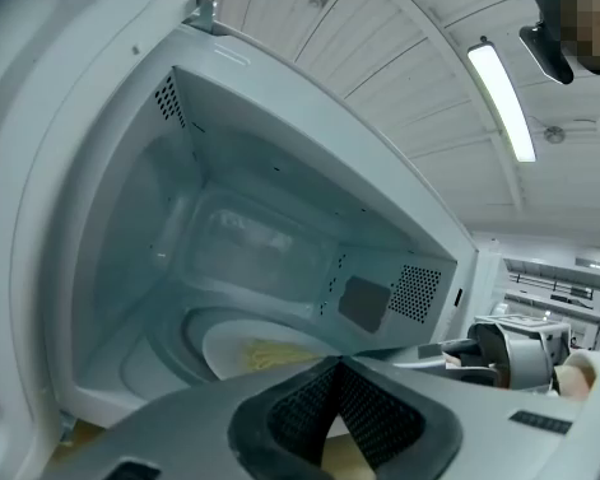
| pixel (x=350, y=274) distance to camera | 33.6 centimetres |
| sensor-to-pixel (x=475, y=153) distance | 173.6 centimetres |
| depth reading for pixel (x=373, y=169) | 11.9 centimetres |
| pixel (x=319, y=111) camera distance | 10.3 centimetres |
